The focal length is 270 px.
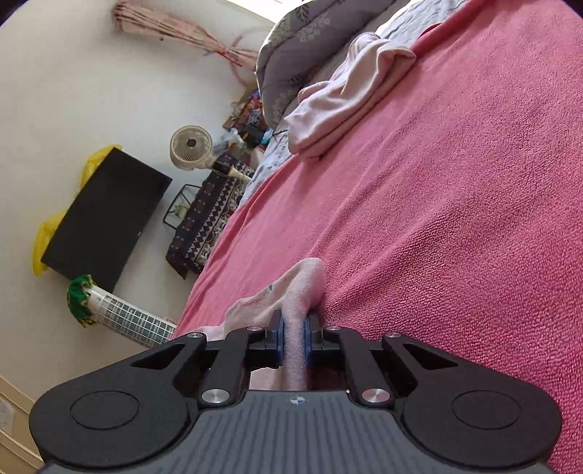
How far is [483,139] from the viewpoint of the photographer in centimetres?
10.7

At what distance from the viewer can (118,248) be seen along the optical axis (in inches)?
53.38

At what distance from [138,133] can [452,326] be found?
2.217 metres

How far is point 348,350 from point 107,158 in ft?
6.407

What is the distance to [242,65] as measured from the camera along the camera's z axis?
208.3 cm

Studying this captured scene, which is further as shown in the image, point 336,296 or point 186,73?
point 186,73

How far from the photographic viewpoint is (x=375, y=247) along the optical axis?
0.493 ft

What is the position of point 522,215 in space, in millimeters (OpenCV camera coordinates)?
(84, -13, 76)

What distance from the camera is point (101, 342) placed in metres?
1.214

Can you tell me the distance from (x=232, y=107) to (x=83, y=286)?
6.502 ft

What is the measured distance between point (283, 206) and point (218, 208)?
4.388 feet

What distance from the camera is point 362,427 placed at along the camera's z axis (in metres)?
0.048

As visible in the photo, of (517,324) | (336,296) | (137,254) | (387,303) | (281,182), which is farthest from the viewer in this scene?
(137,254)

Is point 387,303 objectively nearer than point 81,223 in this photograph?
Yes

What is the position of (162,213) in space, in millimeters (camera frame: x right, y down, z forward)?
(-899, -248, 1651)

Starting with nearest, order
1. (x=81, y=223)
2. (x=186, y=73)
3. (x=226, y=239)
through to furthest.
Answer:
(x=226, y=239)
(x=81, y=223)
(x=186, y=73)

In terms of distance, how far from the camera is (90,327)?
3.919 feet

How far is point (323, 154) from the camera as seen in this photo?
0.318 meters

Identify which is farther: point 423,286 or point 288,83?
point 288,83

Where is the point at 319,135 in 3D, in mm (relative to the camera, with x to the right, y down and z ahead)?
(25, -135, 299)

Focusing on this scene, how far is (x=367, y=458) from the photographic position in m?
0.040

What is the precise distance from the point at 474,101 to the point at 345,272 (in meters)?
0.137

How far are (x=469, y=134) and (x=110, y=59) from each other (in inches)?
116.23
